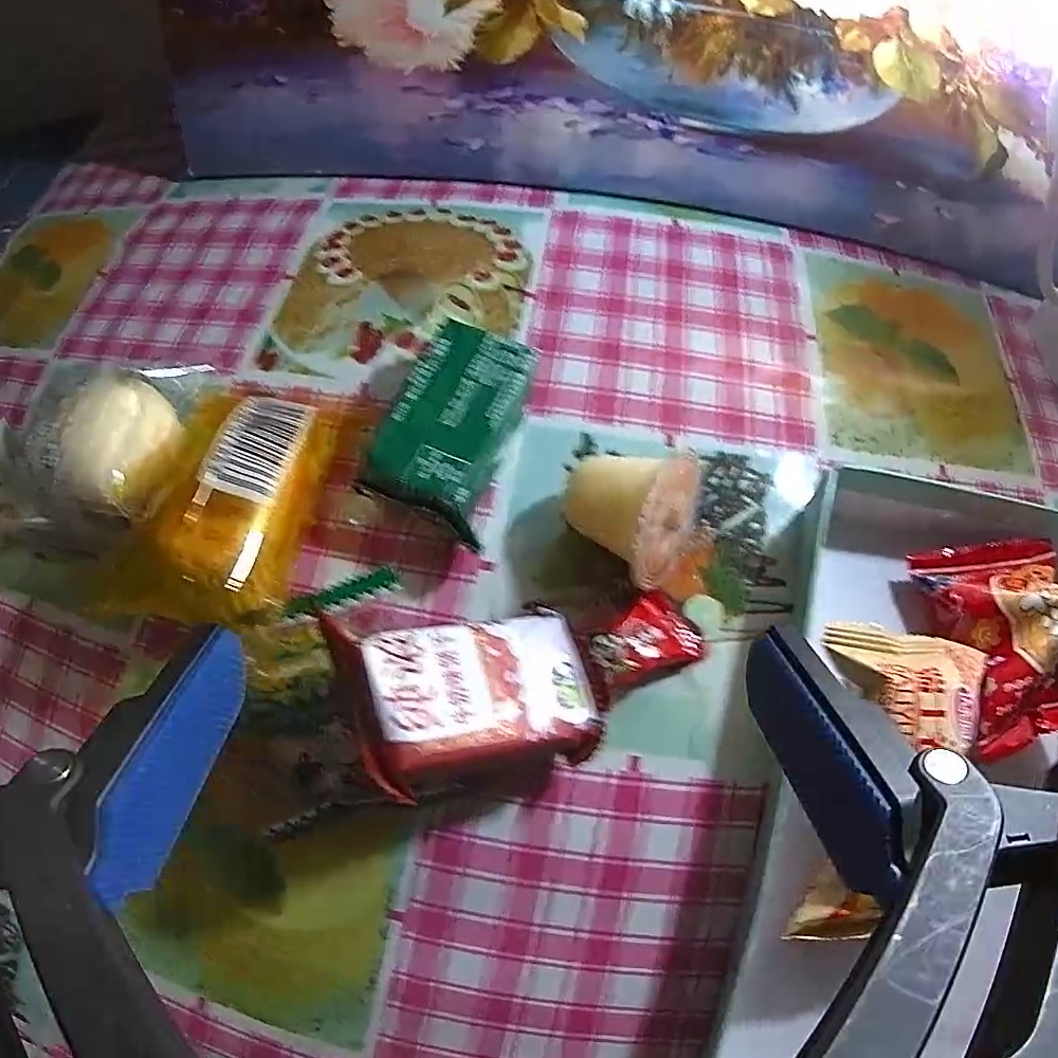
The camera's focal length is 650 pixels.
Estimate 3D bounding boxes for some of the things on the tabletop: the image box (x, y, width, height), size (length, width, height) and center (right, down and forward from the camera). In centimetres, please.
yellow snack package: [90, 391, 255, 232], [9.9, 5.4, 5.1], [-9.6, 0.2, 20.4] cm

